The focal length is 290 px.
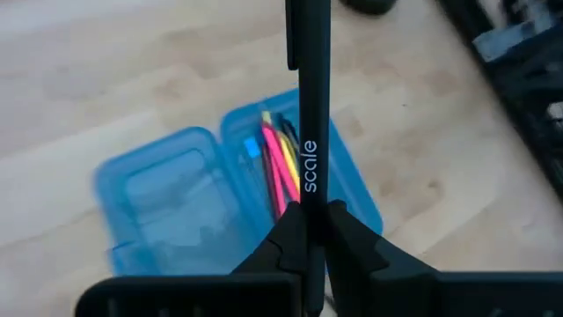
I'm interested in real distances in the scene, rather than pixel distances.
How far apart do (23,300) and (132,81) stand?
259 mm

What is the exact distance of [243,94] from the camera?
38.4 centimetres

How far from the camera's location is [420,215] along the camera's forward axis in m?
0.405

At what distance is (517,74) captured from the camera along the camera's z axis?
469mm

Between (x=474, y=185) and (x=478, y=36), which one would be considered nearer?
(x=474, y=185)

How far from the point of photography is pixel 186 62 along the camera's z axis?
37.6cm

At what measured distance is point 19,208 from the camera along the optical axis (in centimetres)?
29.8

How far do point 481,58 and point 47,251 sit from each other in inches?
26.66

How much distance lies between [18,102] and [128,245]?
20.5 cm

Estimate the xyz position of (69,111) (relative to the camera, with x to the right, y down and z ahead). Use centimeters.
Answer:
(-25.0, -5.9, 33.0)

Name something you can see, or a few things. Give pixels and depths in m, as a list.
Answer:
- black pen (314, 98): 0.086 m
- barrel (310, 198): 0.094 m
- box (177, 198): 0.336 m

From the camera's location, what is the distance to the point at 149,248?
317 millimetres

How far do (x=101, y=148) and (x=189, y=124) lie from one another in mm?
103

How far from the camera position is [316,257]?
9.5 centimetres

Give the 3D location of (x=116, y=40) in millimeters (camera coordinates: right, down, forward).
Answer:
(-214, -154, 361)

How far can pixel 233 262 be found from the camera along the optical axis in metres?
0.334

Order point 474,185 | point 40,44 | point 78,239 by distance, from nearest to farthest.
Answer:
1. point 78,239
2. point 40,44
3. point 474,185

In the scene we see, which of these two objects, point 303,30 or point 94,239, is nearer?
point 303,30
